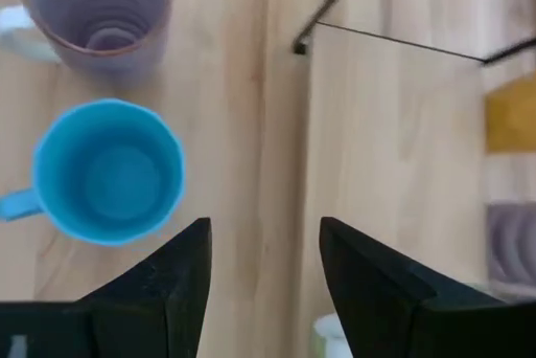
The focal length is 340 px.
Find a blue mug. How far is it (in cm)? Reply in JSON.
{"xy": [110, 170], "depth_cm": 28.8}
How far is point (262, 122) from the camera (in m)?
0.331
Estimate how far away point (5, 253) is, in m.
0.262
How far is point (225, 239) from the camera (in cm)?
31.2
